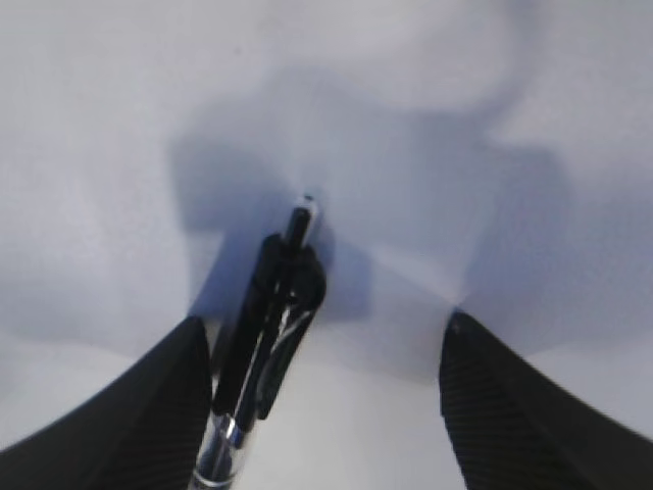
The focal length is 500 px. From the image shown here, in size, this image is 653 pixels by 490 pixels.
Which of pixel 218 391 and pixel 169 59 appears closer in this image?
pixel 169 59

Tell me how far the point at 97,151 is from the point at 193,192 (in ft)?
0.066

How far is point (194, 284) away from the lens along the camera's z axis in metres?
0.115

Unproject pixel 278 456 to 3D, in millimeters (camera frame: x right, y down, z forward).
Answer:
(-14, 64, 140)

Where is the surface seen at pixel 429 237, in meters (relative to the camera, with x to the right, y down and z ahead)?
(0.022, 0.003, 0.108)

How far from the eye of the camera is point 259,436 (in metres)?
0.136

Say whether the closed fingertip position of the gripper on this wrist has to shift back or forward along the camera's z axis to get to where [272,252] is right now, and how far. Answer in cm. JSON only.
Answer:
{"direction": "back", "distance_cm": 1.8}

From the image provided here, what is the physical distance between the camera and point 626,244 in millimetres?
107

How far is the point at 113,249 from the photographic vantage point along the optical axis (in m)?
0.112

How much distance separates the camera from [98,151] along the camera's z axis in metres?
0.102

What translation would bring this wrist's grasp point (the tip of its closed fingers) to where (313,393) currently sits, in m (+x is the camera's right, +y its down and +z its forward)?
(-0.003, 0.018, 0.008)

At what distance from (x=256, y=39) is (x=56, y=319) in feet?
0.269

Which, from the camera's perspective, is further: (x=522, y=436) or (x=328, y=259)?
(x=328, y=259)

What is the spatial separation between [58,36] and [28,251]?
4.9cm

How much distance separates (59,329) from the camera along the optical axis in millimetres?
122

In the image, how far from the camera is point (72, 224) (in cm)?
10.9

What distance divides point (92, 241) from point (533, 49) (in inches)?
3.85

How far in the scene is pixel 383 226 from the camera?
0.352ft

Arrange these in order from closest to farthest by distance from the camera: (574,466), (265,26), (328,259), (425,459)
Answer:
(574,466) < (265,26) < (328,259) < (425,459)

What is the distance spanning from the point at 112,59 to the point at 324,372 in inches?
3.32

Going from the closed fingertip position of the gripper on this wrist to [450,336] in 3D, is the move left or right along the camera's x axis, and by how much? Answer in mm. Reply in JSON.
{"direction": "right", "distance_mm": 28}

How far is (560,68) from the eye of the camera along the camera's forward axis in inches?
3.63

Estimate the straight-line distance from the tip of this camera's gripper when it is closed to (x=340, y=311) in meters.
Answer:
0.007

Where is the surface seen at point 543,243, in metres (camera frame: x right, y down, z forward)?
(0.046, 0.004, 0.108)

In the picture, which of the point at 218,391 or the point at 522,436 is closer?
the point at 522,436

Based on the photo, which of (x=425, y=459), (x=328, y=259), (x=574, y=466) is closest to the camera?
(x=574, y=466)

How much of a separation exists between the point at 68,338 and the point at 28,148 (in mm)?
48
